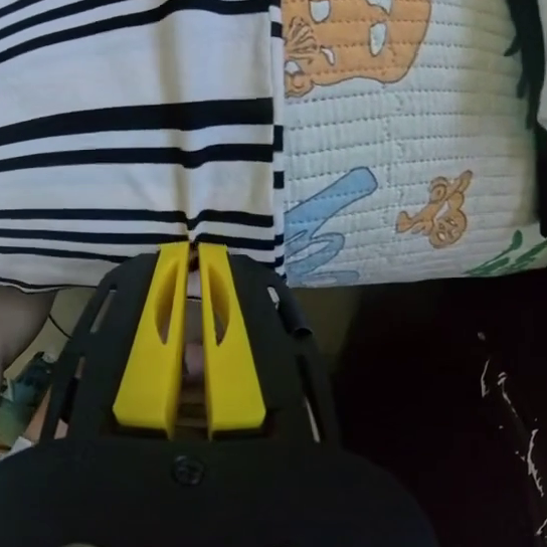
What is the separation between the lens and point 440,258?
18.8 cm

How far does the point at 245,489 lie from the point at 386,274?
18.0 cm

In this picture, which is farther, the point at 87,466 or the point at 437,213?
the point at 437,213

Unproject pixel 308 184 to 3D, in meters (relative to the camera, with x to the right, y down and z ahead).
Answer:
(0.019, -0.045, 0.143)

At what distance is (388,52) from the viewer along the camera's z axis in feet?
0.364

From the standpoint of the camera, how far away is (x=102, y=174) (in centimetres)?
12.5

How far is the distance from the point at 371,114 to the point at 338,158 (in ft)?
0.094

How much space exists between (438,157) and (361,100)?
0.186 feet

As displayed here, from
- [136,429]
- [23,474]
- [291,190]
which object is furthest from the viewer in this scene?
[291,190]

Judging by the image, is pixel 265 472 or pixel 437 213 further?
pixel 437 213

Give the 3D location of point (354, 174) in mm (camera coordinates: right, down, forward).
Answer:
(44, -50, 143)

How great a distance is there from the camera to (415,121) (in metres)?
0.130

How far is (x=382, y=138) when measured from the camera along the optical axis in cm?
13.4

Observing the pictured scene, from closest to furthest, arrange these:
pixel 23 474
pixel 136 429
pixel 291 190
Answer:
pixel 23 474 < pixel 136 429 < pixel 291 190

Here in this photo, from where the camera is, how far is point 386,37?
10.7 centimetres

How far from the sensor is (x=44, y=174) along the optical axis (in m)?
0.119

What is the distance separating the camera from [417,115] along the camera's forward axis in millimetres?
129

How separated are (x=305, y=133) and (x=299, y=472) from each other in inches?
5.24

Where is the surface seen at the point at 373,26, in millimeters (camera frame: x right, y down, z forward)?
(58, -115, 104)

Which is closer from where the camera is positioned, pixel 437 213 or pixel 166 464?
pixel 166 464

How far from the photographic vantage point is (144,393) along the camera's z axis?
60 millimetres

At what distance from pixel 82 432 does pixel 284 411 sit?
0.047 meters
